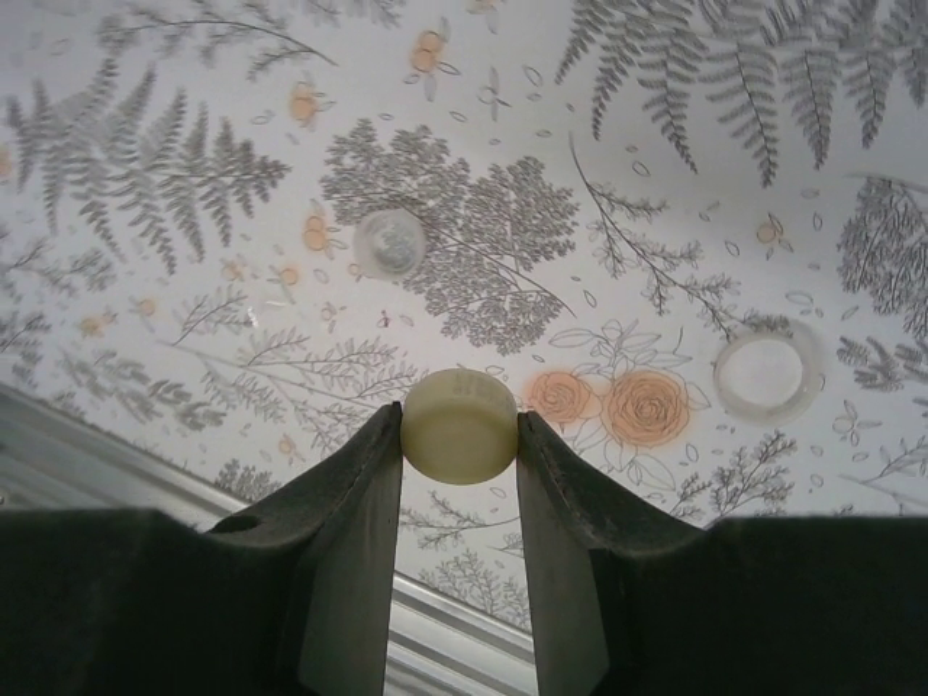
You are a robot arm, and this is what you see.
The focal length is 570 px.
Operator: Which way, right or left in the image, would the pale yellowish round plastic cap @ (458, 424) be shoved if the whitish round cap @ (769, 371) were pushed straight into it?
Robot: Left.
Operator: Which side border of the image, right or left, has less space between it and the whitish round cap @ (769, 371)?
Robot: Right.
Operator: With two side-by-side cameras at this spot, which would have the bigger pixel offset between views: the whitish round cap @ (769, 371) or the pale yellowish round plastic cap @ (458, 424)?
Robot: The pale yellowish round plastic cap.
